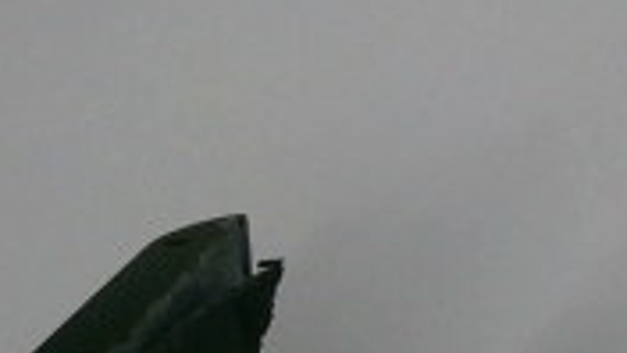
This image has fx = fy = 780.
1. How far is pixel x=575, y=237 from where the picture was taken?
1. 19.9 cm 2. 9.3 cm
1. 19.9 cm
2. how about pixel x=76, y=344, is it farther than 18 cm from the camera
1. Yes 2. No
2. No
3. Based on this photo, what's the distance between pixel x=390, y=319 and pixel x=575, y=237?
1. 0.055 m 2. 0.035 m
1. 0.055 m
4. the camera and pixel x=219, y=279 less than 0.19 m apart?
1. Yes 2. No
1. Yes
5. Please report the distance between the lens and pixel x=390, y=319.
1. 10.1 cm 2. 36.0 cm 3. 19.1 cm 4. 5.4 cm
3. 19.1 cm
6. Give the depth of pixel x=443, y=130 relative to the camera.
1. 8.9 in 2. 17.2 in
1. 8.9 in
